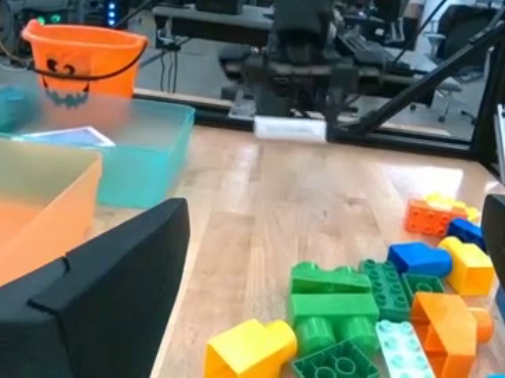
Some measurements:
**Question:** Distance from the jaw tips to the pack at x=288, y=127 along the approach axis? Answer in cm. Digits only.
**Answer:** 34.1

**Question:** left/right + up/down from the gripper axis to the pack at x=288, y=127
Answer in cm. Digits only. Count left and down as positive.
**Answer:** +1.5, +9.7

